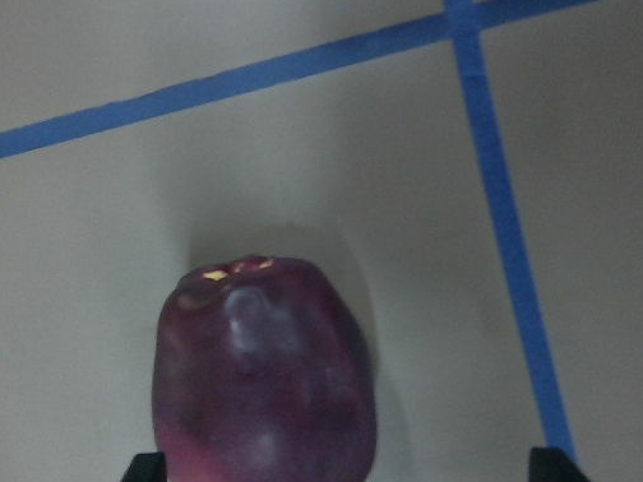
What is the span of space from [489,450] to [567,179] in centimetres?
10.9

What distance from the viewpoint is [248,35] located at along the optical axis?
0.218 metres

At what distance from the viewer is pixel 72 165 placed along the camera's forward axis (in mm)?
226

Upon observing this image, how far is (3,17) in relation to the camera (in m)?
0.218

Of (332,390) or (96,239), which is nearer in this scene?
(332,390)

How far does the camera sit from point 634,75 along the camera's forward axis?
21.8 centimetres

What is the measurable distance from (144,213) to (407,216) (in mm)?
101

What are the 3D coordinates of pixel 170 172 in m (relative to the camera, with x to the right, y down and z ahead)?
(-0.058, -0.026, 0.226)

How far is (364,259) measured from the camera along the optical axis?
0.749 ft

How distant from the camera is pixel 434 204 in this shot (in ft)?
0.739

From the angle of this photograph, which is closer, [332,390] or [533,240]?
[332,390]

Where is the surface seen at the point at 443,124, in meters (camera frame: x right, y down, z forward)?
(0.045, -0.043, 0.222)

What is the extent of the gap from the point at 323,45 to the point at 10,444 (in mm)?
204

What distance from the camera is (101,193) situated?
22.7 centimetres

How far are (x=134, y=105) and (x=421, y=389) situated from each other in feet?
0.512

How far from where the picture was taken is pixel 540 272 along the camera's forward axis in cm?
22.7

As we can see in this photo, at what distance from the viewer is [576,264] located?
0.744ft

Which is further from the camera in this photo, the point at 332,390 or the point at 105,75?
the point at 105,75

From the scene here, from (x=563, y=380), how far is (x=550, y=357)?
0.035 feet

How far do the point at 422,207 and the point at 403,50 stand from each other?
58 mm

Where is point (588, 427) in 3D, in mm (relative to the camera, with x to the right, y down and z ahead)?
(104, 73, 233)
